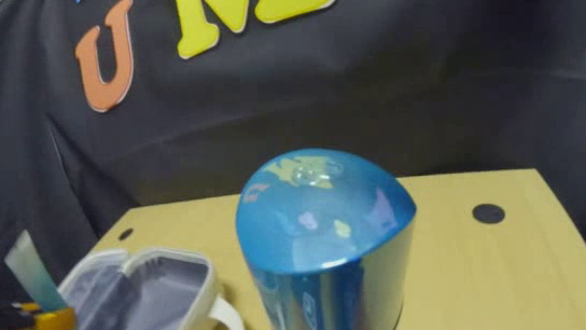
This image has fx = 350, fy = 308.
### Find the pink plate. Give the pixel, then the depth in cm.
Not in this picture.

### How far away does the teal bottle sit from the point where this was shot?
5.4 centimeters.

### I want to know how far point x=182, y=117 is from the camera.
78.8 centimeters.

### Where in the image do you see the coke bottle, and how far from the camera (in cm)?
No coke bottle in this image.

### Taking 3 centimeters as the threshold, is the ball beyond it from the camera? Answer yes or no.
Ball not visible.

